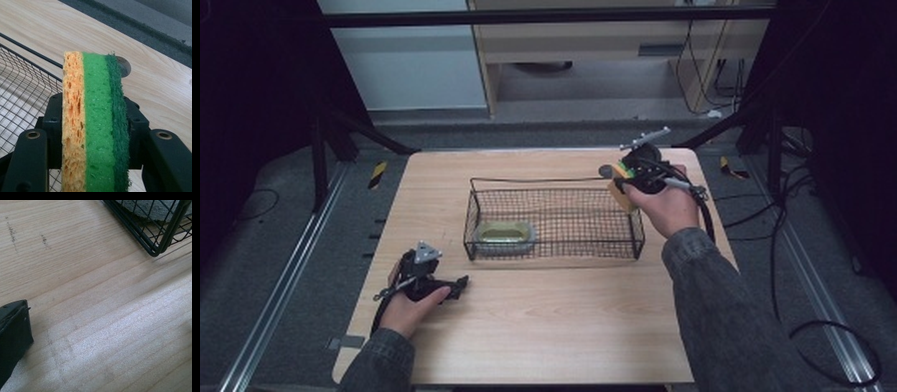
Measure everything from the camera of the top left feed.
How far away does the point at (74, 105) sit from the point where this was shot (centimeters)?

The camera sees the point at (74, 105) at a depth of 7.2 cm.

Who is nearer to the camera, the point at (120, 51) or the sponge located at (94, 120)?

Of the point at (120, 51) and the sponge located at (94, 120), the shallower in depth is the sponge located at (94, 120).

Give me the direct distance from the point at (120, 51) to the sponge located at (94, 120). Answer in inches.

The distance separating the point at (120, 51) and the sponge located at (94, 120) is roughly 12.2 in.

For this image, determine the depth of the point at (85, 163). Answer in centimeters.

Relative to the camera, the point at (85, 163) sits at a depth of 6.5 cm.

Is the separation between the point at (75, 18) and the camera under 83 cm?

Yep

